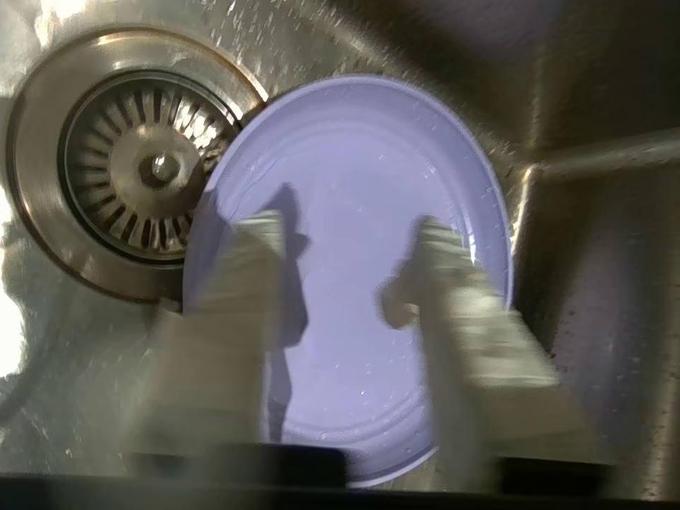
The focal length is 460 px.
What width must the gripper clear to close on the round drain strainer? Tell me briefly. It measures about 0.059 meters.
